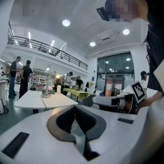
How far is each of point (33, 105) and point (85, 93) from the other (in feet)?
6.608

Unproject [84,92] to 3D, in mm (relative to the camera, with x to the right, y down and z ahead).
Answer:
(103, 438, 1968)

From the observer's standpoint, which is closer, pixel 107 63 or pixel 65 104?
pixel 65 104

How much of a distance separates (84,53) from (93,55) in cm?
114.8

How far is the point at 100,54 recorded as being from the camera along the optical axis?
4.743 metres

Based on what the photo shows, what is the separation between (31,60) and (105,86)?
5.999 meters

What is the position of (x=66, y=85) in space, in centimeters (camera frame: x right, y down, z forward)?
(-91.1, 21.6, 269.2)

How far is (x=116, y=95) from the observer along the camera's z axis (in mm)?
3660

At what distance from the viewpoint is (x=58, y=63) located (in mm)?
3134

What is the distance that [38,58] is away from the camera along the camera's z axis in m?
2.182

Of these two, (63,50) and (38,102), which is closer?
(38,102)

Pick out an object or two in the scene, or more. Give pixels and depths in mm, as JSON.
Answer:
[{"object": "green table", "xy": [77, 92], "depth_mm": 1748}, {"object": "lamp", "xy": [47, 89], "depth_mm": 597}, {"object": "white table", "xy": [35, 102], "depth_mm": 345}]

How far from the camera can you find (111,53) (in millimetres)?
4014

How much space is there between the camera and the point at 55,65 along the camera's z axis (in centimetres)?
341.5

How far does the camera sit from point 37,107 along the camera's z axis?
27.1cm

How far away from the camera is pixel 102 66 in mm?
4880

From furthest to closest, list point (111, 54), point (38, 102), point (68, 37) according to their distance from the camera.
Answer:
point (111, 54) > point (68, 37) > point (38, 102)

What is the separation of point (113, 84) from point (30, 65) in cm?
619.6
